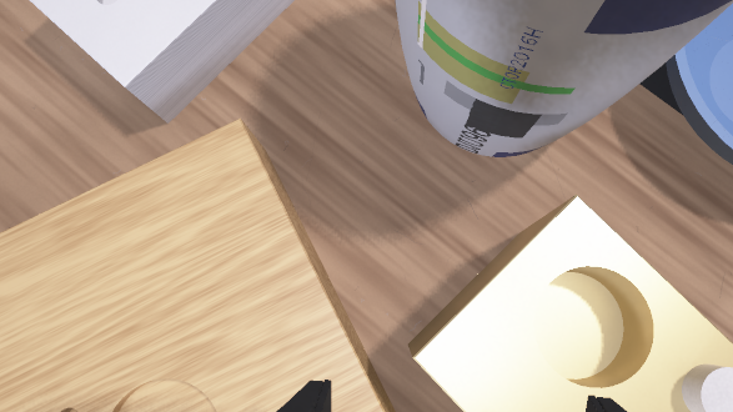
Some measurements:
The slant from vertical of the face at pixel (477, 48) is 1°.
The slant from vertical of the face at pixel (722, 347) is 90°.
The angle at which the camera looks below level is 77°.
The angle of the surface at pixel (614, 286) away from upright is 1°.
